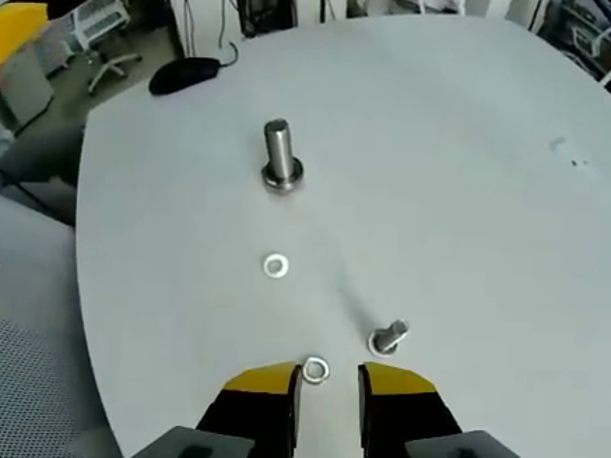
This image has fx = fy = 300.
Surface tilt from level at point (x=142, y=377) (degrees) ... 0
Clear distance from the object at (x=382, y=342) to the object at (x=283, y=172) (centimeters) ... 13.1
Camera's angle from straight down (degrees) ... 31
